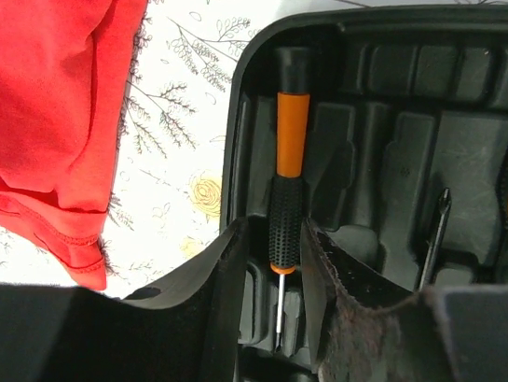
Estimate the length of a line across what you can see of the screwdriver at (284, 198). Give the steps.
Physical size: about 1.2 cm
Edge pixels: (272, 198), (301, 199)
Size in the image = sqrt((301 - 272)^2 + (199 - 198)^2) = 29 px
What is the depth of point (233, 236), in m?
0.118
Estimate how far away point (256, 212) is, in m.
0.158
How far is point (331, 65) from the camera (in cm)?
13.3
